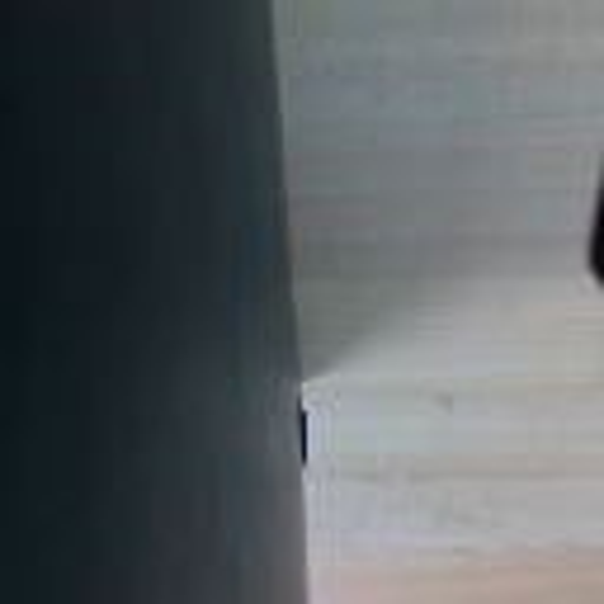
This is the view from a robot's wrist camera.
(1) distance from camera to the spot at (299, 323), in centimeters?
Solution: About 20.0 centimeters.
